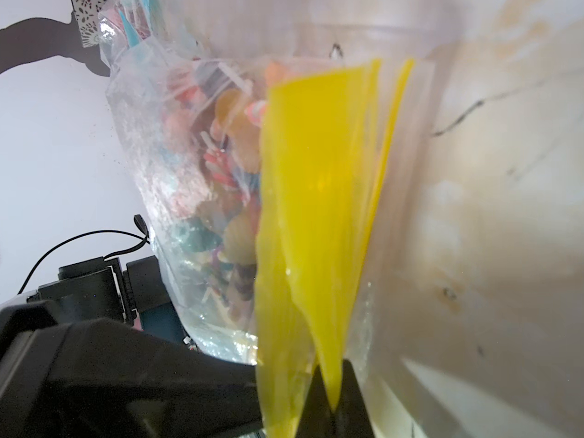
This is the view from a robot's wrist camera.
farther-by the spot at (2, 38) vs the spot at (334, 371) - 453 millimeters
farther-by the spot at (5, 374) vs the spot at (454, 370) - 31 millimeters
farther-by the spot at (153, 379) vs the spot at (554, 1) - 68 millimeters
the spot at (499, 417) depth value - 63 millimeters
